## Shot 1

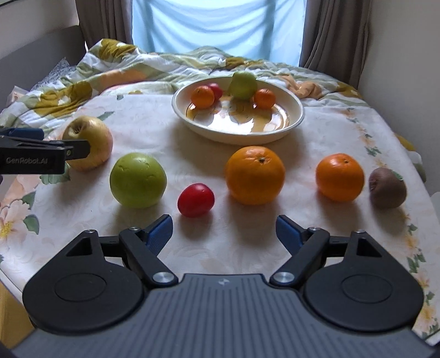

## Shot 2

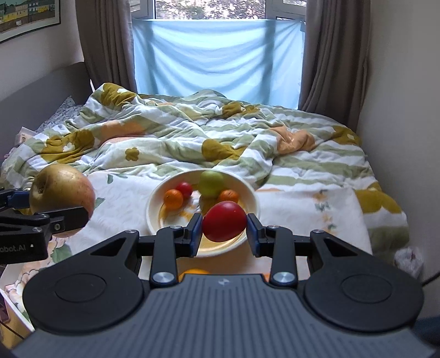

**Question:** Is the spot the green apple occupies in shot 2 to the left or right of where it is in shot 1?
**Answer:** right

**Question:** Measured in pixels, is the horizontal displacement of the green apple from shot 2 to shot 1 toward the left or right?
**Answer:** left

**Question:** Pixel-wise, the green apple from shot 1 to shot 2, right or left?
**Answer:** right

